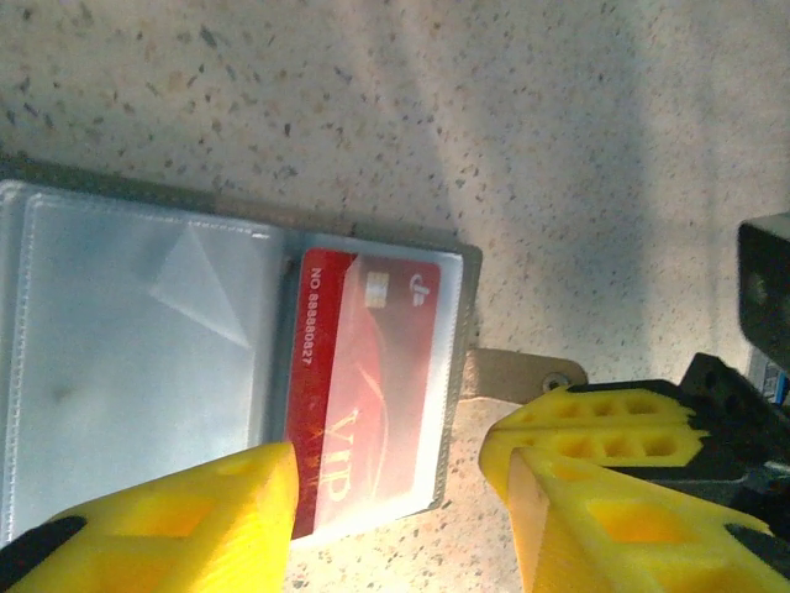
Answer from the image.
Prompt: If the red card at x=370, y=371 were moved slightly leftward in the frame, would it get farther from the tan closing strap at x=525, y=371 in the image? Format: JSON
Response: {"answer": "yes"}

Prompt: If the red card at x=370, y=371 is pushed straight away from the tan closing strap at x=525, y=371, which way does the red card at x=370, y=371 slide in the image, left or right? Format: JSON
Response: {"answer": "left"}

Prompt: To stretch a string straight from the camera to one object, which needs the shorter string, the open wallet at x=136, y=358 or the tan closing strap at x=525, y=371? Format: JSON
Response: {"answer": "the open wallet"}

